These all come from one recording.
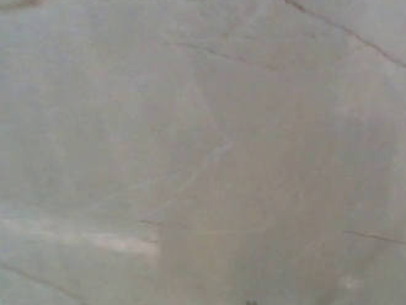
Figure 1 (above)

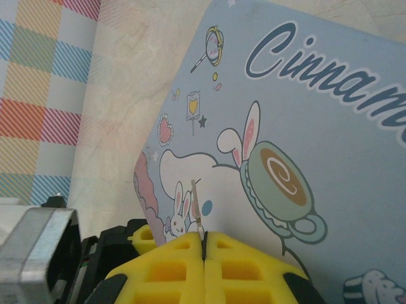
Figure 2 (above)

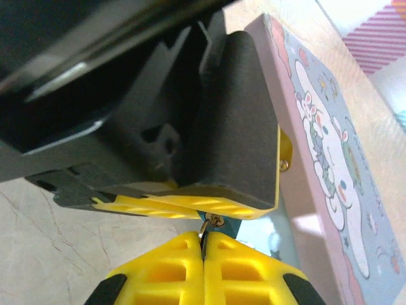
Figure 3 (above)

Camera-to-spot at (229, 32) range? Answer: 0.299 metres
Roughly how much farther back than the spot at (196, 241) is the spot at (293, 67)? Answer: 0.070 metres
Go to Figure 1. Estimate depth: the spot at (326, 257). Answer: 0.104 metres
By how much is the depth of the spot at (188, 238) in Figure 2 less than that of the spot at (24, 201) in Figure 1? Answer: 0.026 metres
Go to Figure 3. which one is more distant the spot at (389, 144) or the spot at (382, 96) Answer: the spot at (382, 96)
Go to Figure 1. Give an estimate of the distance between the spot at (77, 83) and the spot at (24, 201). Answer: 0.030 metres
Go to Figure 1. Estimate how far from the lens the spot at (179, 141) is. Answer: 0.102 metres
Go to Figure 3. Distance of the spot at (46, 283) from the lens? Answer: 0.137 metres
